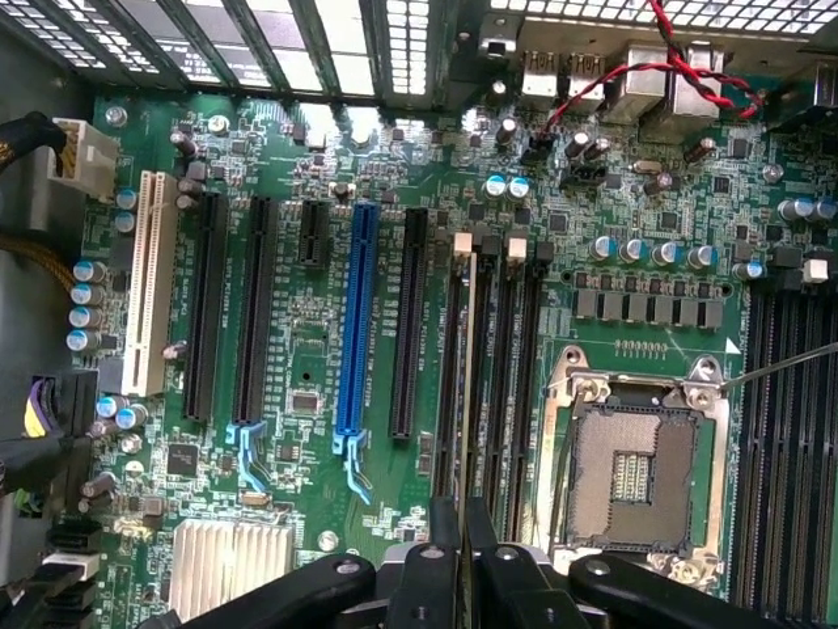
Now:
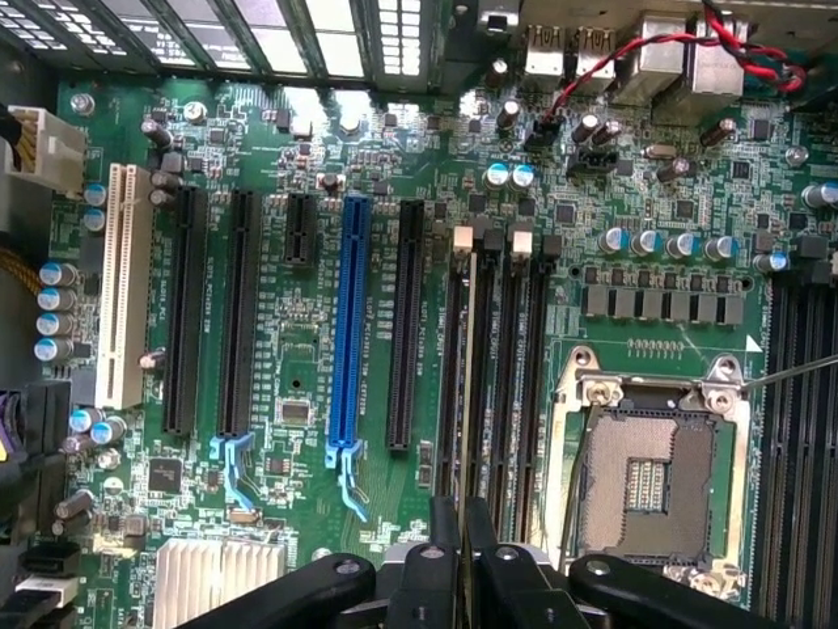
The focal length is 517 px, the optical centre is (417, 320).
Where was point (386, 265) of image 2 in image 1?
[392, 268]
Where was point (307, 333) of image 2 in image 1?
[317, 329]
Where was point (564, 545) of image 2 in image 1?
[553, 532]
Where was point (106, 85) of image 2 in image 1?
[138, 100]
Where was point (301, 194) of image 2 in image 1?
[315, 201]
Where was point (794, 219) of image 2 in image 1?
[770, 231]
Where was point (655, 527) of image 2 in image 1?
[639, 516]
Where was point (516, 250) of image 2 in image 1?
[512, 256]
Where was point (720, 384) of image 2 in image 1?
[701, 383]
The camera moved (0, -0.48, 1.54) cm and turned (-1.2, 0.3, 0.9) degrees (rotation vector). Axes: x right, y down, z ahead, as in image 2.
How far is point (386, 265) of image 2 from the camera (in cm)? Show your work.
Same point in image 1: (392, 268)
Lens distortion: small
Corrected for the turn = (392, 268) rotated by (1.2, -0.3, -0.9) degrees = (388, 257)
Disparity in y = 257 - 265 = -8 px, too small to triangulate
Depth ≈ 19.6 cm
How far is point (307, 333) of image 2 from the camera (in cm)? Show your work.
Same point in image 1: (317, 329)
Lens distortion: small
Corrected for the turn = (317, 329) rotated by (1.2, -0.3, -0.9) degrees = (314, 320)
Disparity in y = 320 - 333 = -13 px
Pixels from centre = 320 - 320 = 0 px
Depth = (focal length × move down - pixels from centre × move ahead) / disparity = (517 × (-0.48) - 0 × 1.54) / (-13) = (-248.16 - 0) / (-13) = -248.16 / (-13) = 19.1 cm
